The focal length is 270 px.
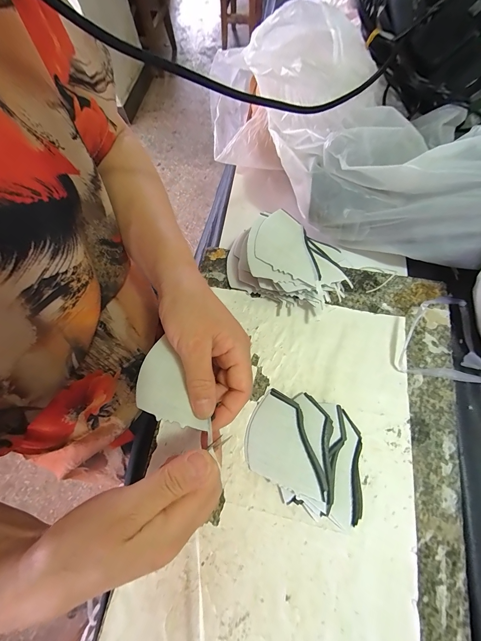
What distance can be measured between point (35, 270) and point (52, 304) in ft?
0.119

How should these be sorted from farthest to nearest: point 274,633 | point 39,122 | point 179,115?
point 179,115
point 274,633
point 39,122

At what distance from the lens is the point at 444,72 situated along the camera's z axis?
274 millimetres

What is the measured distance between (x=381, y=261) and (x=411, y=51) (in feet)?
0.716

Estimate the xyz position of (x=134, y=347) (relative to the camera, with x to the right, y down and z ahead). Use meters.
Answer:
(-0.142, 0.036, 0.357)

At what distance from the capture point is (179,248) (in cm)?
25.4

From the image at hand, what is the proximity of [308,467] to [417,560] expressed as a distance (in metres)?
0.120

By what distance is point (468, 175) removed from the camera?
0.811ft

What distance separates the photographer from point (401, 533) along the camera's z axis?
241 mm

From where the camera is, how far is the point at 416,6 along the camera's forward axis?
1.002ft

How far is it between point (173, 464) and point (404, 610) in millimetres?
232

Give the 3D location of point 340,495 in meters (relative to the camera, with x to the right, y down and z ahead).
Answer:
(0.090, 0.159, 0.242)

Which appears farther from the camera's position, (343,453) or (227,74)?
(227,74)

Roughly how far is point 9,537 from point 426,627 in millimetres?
327

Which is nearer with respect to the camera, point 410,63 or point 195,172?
point 410,63

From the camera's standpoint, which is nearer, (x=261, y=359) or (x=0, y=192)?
(x=0, y=192)

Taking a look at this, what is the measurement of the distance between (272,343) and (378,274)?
15.7cm

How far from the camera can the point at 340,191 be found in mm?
291

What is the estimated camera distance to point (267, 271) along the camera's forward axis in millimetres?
276

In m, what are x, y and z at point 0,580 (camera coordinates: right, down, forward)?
(-0.137, 0.149, 0.153)

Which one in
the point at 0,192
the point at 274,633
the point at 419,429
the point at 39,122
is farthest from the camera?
the point at 419,429

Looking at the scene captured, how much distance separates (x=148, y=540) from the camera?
15.9 cm

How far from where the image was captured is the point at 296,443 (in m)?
0.252
